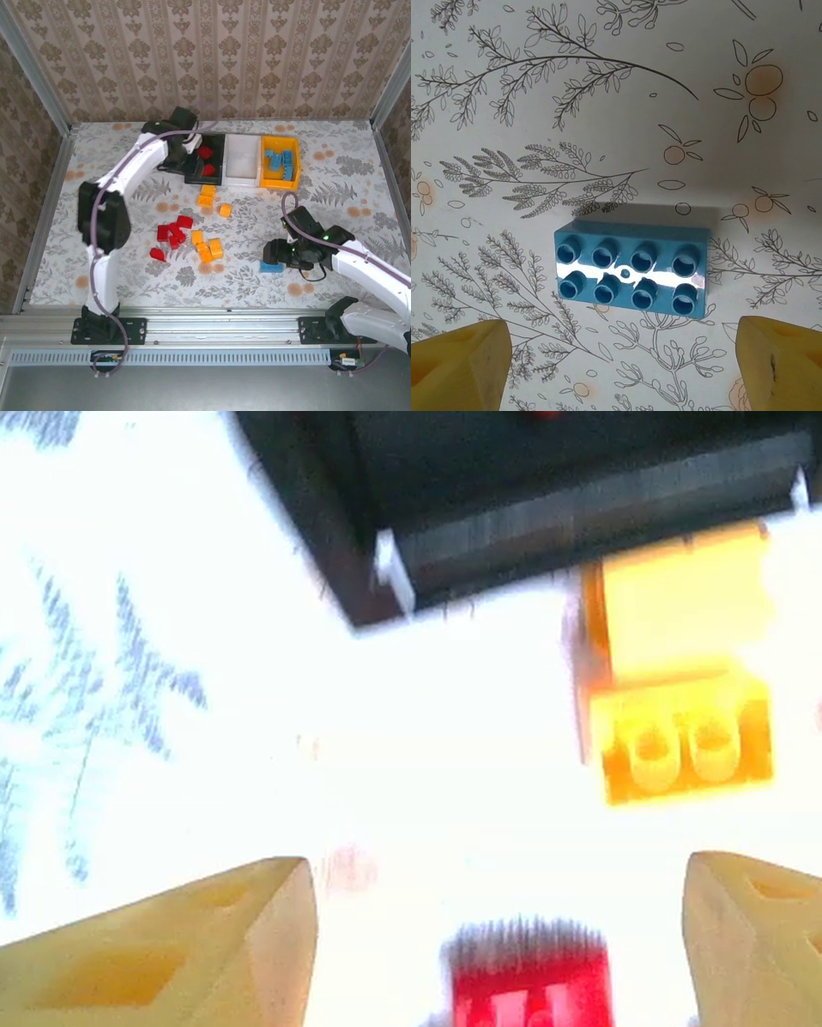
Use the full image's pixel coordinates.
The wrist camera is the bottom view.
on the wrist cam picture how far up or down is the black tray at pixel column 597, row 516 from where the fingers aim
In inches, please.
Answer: up 0.8 inches
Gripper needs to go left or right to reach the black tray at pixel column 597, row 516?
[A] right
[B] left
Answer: [A] right
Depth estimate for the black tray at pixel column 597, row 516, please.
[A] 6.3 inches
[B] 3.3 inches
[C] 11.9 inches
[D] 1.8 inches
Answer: [A] 6.3 inches
